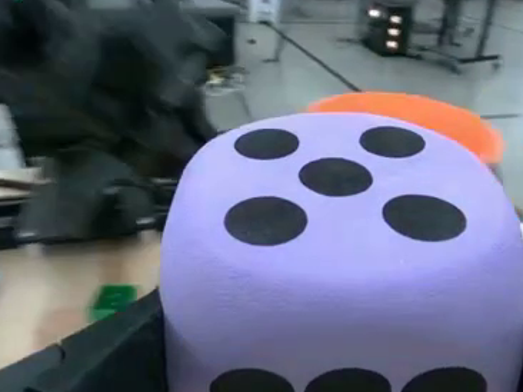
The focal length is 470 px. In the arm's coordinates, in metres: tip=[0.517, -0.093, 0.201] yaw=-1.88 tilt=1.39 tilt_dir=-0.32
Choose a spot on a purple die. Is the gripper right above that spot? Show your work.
Purple die: pixel (346, 278)
Going straight down, the gripper lands at: (343, 307)
Error right in the picture ≈ -0.003 m
Error up in the picture ≈ -0.020 m (measured in the arm's xy plane; from this camera angle, the point appears above the landing spot)
Picture right, in the arm's axes = (cos(yaw), sin(yaw)) = (cos(-1.88), sin(-1.88)) = (-0.304, -0.953)
Picture up, in the arm's axes = (-sin(yaw), cos(yaw)) = (0.953, -0.304)
Move = error right × picture right + error up × picture up = -0.003 × (-0.304, -0.953) + (-0.020) × (0.953, -0.304) = (-0.018, 0.009) m
Goal = tip + move = (0.517, -0.093) + (-0.018, 0.009) = (0.499, -0.084) m
Distance to move = √((-0.018)² + 0.009²) = 0.02012 m
Lined up (within 0.02 m)? 0.02012 ≥ 0.02, so no
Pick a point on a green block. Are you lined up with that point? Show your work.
Green block: pixel (117, 295)
Going straight down, the gripper lands at: (343, 307)
Error right in the picture ≈ -0.151 m
Error up in the picture ≈ 0.215 m
Picture right, in the arm's axes = (cos(yaw), sin(yaw)) = (cos(-1.88), sin(-1.88)) = (-0.304, -0.953)
Picture up, in the arm's axes = (-sin(yaw), cos(yaw)) = (0.953, -0.304)
Move = error right × picture right + error up × picture up = -0.151 × (-0.304, -0.953) + 0.215 × (0.953, -0.304) = (0.251, 0.079) m
Goal = tip + move = (0.517, -0.093) + (0.251, 0.079) = (0.768, -0.014) m
Distance to move = √(0.251² + 0.079²) = 0.263 m
Lined up (within 0.02 m)? 0.263 ≥ 0.02, so no
